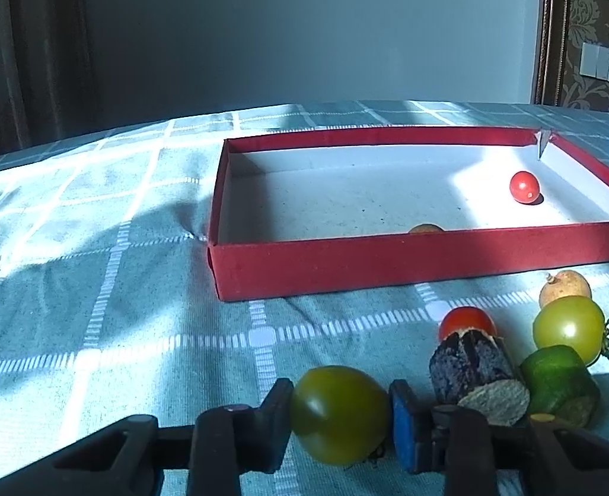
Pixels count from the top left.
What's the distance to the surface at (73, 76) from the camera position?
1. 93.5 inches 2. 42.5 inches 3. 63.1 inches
2.
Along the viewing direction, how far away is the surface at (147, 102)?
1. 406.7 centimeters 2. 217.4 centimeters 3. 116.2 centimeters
3.
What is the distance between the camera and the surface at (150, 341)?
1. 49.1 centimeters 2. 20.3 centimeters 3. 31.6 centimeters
2.
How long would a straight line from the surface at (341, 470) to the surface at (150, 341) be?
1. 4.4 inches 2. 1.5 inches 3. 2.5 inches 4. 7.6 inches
1.
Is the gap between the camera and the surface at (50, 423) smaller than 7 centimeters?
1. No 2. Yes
1.
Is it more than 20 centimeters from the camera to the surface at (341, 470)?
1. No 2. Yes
1.
